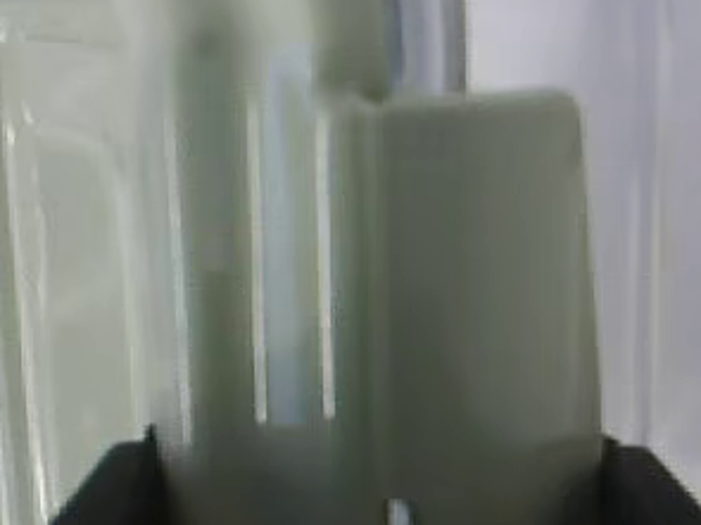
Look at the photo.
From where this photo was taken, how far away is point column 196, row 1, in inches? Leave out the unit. 4.0
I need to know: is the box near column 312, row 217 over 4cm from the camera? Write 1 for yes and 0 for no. 1
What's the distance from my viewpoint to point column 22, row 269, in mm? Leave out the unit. 144
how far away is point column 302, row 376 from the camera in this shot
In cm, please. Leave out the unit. 9.6
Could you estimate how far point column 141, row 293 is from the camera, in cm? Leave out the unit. 11.7
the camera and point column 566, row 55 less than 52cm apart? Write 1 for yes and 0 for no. 1
